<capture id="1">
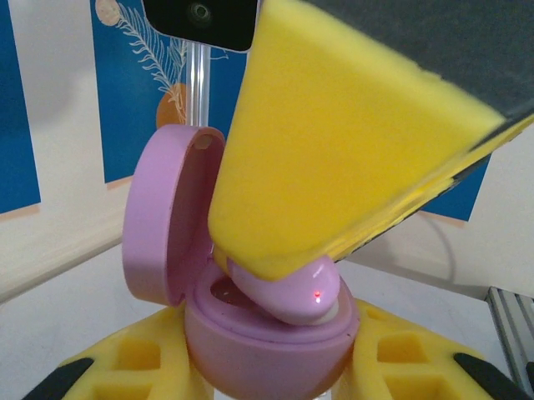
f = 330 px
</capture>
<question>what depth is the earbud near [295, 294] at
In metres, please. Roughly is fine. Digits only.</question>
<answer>0.06</answer>
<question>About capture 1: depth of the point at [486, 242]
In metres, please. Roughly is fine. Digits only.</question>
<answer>0.65</answer>
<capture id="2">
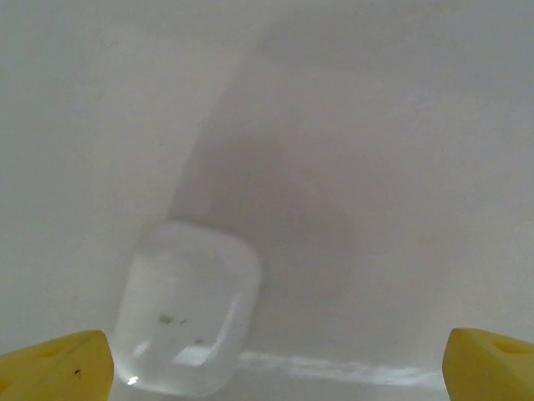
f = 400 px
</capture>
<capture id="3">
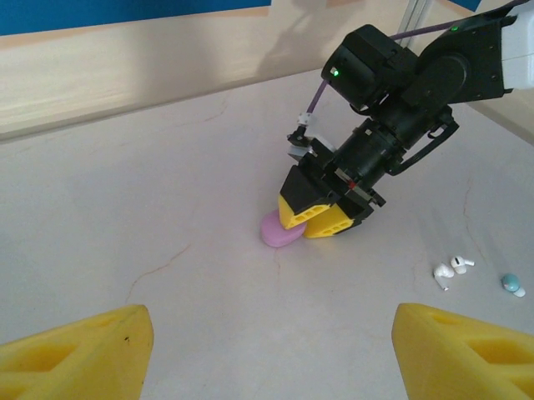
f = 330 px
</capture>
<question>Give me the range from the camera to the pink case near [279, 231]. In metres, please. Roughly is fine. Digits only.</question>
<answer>0.38</answer>
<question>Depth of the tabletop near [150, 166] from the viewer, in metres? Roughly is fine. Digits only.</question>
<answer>0.46</answer>
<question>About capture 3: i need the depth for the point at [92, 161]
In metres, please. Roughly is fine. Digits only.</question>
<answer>0.46</answer>
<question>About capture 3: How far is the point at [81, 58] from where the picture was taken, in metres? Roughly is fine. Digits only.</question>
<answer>0.47</answer>
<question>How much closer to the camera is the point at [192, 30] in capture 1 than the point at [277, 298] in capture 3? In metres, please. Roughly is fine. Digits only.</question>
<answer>0.24</answer>
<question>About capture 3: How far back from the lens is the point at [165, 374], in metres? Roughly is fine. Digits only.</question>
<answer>0.30</answer>
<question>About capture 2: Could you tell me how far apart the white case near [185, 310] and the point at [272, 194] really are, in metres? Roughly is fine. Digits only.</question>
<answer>0.05</answer>
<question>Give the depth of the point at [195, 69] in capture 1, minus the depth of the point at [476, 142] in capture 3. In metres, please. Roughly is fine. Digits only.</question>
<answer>0.20</answer>
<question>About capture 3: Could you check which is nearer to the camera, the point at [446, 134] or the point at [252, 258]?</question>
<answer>point at [446, 134]</answer>
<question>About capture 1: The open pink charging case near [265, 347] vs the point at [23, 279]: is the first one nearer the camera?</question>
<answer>yes</answer>
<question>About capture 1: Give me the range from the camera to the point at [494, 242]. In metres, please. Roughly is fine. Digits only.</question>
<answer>0.64</answer>
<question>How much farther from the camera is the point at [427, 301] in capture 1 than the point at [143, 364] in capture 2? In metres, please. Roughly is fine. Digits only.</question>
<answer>0.47</answer>
